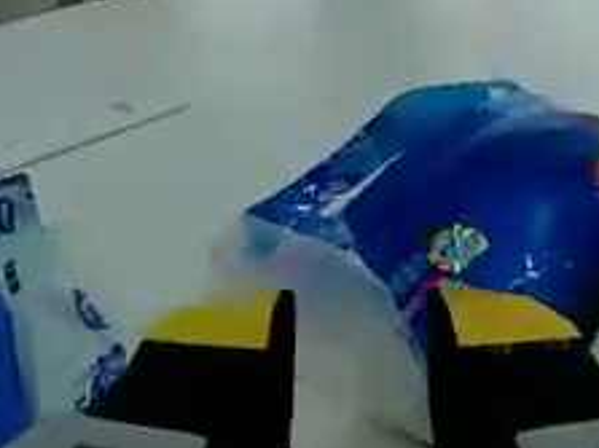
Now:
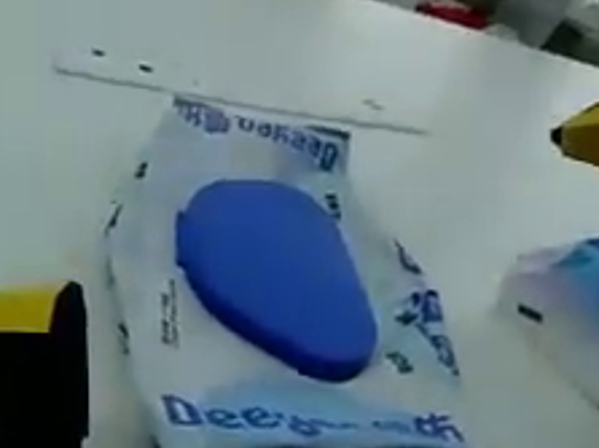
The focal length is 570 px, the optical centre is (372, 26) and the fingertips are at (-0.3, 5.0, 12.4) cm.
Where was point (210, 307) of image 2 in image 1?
out of view
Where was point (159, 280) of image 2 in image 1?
out of view
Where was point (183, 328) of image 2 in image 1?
out of view
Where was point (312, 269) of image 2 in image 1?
out of view
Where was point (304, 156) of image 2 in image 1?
out of view
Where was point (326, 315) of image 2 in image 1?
out of view
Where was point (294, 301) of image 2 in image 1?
out of view
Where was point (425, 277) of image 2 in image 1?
[110, 329]
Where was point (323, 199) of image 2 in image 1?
out of view
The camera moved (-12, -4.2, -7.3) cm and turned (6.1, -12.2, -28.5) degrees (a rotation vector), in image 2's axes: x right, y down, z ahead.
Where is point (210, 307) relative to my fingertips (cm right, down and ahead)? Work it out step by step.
Match in image 1: out of view, so can't triangulate
Estimated depth ≈ 16.5 cm
Right of the camera ≈ -5.3 cm
Down from the camera ≈ 9.2 cm
From the fingertips = (right, down, depth) - fingertips = (-5.3, 9.2, 16.5) - (-0.3, 5.0, 12.4) = (-5.0, 4.2, 4.1) cm
Between the fingers? no
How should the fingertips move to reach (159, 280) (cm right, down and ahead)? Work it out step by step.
Match in image 1: out of view, so can't triangulate
Estimated depth ≈ 16.3 cm
Right of the camera ≈ -6.9 cm
Down from the camera ≈ 8.2 cm
From the fingertips = (right, down, depth) - fingertips = (-6.9, 8.2, 16.3) - (-0.3, 5.0, 12.4) = (-6.6, 3.2, 3.9) cm
Between the fingers? no
